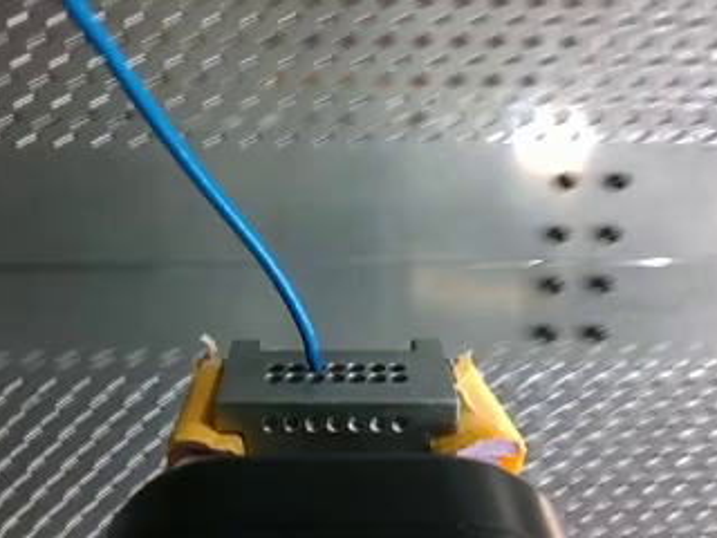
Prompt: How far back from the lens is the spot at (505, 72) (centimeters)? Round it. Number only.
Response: 38

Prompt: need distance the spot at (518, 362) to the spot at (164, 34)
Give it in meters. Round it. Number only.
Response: 0.28

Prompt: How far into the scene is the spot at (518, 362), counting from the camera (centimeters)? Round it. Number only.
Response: 42

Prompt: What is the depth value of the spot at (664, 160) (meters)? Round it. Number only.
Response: 0.40

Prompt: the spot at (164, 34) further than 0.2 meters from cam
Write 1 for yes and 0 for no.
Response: 1

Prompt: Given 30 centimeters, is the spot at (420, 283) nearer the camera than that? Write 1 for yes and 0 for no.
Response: 0

